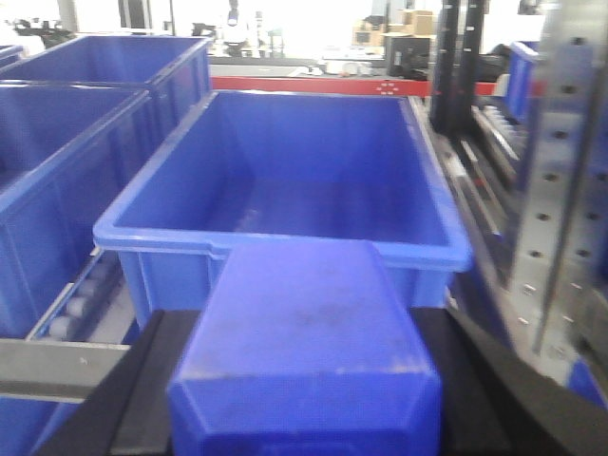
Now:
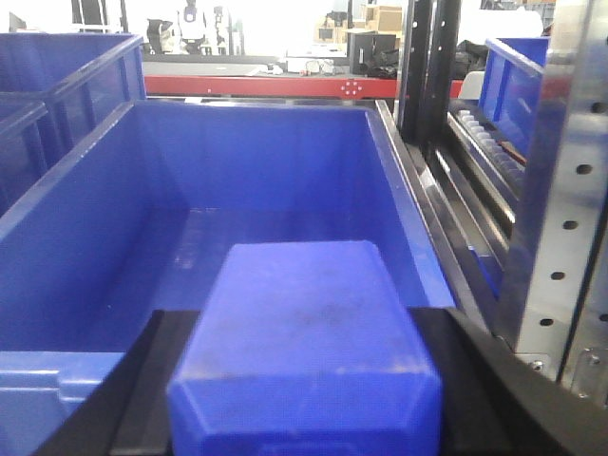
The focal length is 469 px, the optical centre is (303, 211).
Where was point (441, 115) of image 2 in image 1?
[467, 108]
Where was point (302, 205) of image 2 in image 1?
[346, 179]
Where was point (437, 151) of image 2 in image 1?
[463, 141]
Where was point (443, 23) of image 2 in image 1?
[472, 27]
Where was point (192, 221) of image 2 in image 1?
[257, 189]
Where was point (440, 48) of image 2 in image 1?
[469, 50]
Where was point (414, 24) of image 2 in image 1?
[446, 29]
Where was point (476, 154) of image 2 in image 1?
[498, 142]
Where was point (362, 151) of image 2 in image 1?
[398, 133]
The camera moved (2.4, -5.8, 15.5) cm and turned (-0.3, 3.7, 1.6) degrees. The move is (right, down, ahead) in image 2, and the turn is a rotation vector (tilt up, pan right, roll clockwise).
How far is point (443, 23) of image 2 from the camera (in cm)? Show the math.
In image 1: (472, 27)
Lens distortion: small
Corrected for the turn = (472, 27) rotated by (0.3, -3.7, -1.6) degrees = (434, 24)
Shift in x = 434 − 443 = -9 px, too small to triangulate
Depth by eye ≈ 95.7 cm
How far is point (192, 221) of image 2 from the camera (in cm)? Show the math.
In image 1: (257, 189)
Lens distortion: small
Corrected for the turn = (257, 189) rotated by (0.3, -3.7, -1.6) degrees = (226, 188)
Shift in x = 226 − 192 = 34 px
Pixels from centre = 226 − 303 = -77 px
Depth = (focal length × move right − pixels from centre × move ahead) ÷ shift = (469 × 2.4 − (-77) × 15.5) ÷ 34 = (1125.6 − (-1193.5)) ÷ 34 = 2319.1 ÷ 34 = 68.2 cm
